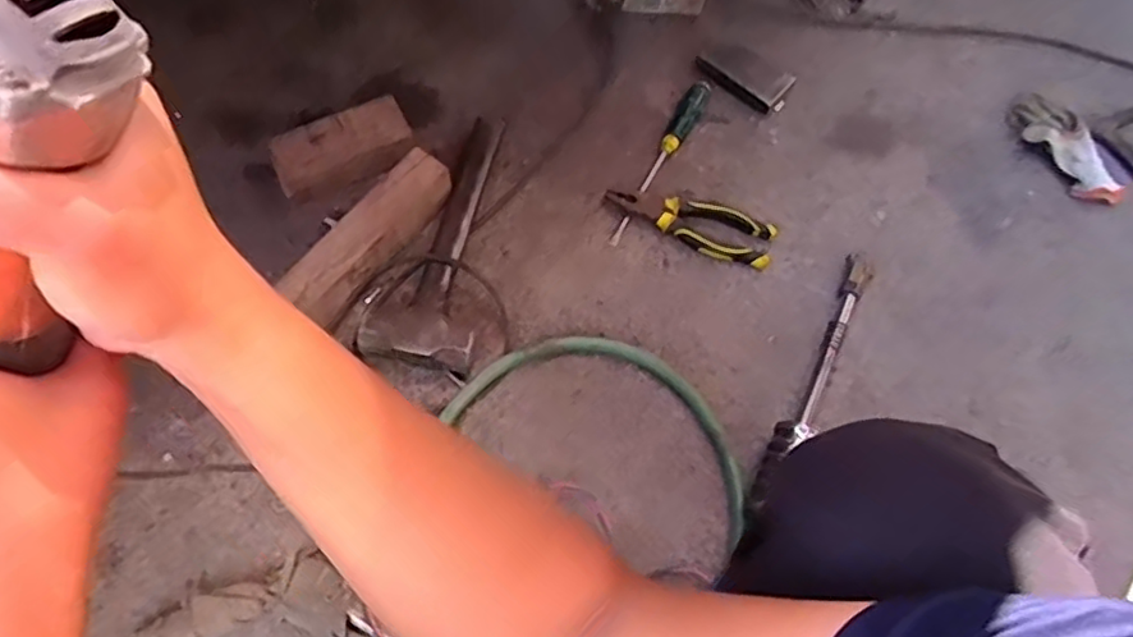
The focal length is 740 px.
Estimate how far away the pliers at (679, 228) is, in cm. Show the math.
Edge pixels: (604, 193), (769, 248)
True span parallel to the image plane ≈ 19.9 cm
Span in pixels = √((769 − 604)² + (248 − 193)²) = 174 px
Depth = focal length × true span ÷ span in pixels = 740 × 19.9 ÷ 174 = 84.6 cm
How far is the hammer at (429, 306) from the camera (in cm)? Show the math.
Edge pixels: (502, 121), (368, 356)
True span parallel to the image plane ≈ 29.8 cm
Span in pixels = √((502 − 368)² + (356 − 121)²) = 271 px
Depth = focal length × true span ÷ span in pixels = 740 × 29.8 ÷ 271 = 81.4 cm
